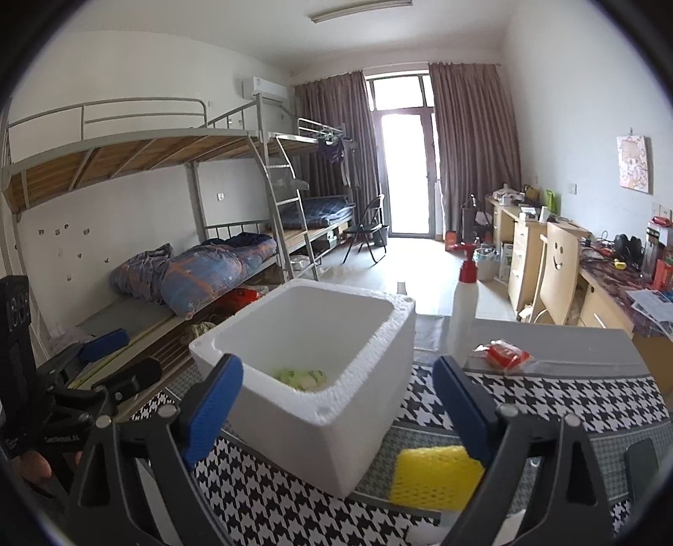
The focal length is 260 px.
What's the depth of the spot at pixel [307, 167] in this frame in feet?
12.5
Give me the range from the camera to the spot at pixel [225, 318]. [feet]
5.8
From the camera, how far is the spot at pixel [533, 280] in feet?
4.7
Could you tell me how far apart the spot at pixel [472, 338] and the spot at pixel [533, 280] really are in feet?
4.9
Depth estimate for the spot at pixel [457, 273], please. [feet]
8.2
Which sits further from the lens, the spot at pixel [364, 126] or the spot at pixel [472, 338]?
spot at pixel [364, 126]
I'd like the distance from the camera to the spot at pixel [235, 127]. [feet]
8.1
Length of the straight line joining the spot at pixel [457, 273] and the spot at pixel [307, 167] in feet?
9.1
